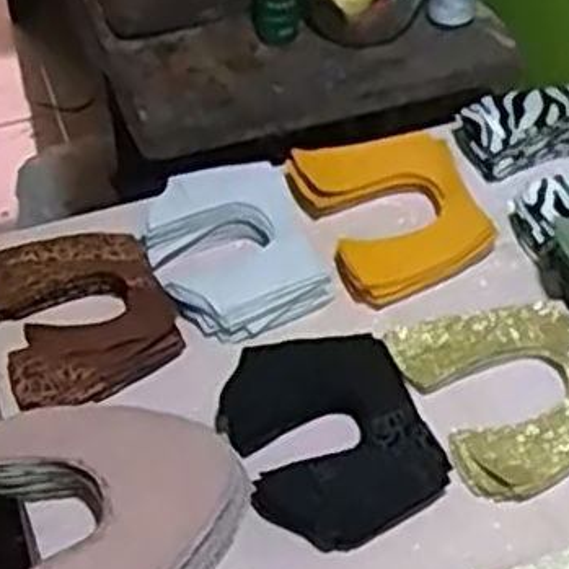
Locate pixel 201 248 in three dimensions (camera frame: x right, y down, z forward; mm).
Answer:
(-70, -29, 887)

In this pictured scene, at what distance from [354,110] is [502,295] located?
29.0 centimetres

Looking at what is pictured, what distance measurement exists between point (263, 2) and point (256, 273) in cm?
36.5

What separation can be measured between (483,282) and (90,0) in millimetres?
564

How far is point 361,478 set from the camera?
0.701 metres

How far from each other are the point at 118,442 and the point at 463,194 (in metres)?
0.362

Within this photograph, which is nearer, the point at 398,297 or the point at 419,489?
the point at 419,489

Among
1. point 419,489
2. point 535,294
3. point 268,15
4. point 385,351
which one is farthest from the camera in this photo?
point 268,15

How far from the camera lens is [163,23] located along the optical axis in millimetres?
1179

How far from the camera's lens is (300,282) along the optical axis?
85.0cm

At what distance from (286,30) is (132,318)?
17.27 inches

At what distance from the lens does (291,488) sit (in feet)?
2.289

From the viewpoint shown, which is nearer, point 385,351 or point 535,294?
point 385,351

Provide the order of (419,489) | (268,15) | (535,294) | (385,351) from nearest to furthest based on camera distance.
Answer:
(419,489) < (385,351) < (535,294) < (268,15)

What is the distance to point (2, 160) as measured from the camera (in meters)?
2.273

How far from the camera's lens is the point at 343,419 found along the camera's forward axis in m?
0.777

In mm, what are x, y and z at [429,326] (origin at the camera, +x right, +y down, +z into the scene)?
(107, 33, 812)

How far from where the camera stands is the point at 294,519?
69.4 centimetres

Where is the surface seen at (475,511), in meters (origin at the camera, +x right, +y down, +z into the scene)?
(0.127, 0.152, 0.714)

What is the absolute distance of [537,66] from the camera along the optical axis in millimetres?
1156

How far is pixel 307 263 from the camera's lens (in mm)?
855

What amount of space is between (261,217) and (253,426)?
0.693ft

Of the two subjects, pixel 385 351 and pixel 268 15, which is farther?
pixel 268 15
